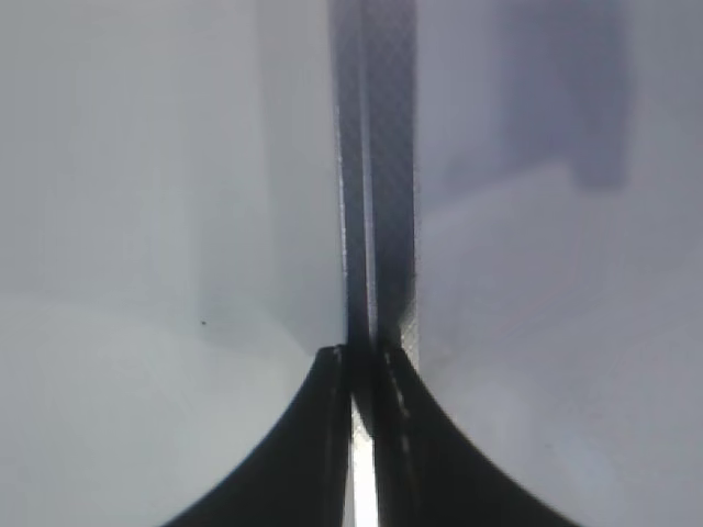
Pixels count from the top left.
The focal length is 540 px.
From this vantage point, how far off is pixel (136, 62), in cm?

The camera is 10.7cm from pixel (136, 62).

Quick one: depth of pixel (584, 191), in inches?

4.4in, roughly.

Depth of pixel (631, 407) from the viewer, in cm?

Roughly 12.4cm from the viewpoint.

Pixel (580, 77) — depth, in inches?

I'd say 4.2in.

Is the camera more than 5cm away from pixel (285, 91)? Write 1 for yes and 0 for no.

1

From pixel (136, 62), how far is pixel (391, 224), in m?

Close to 0.060m.

